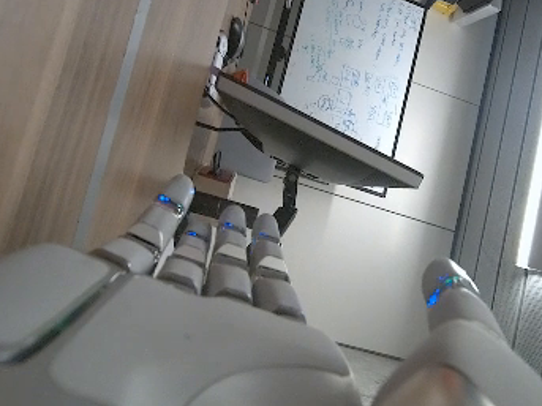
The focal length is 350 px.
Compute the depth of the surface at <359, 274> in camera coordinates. I'd estimate 1752 mm.
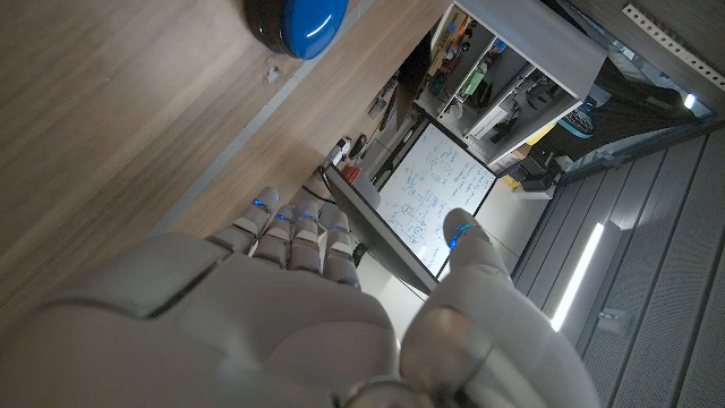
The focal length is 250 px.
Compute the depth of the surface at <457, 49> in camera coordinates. I'd estimate 1791 mm.
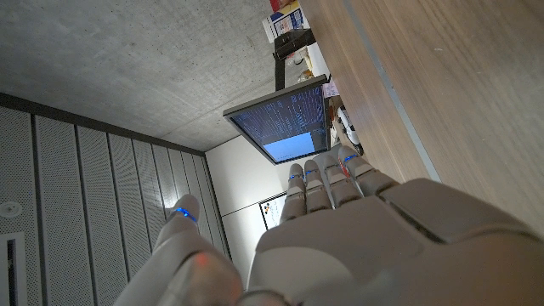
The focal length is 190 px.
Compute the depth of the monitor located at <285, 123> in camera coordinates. I'd estimate 786 mm.
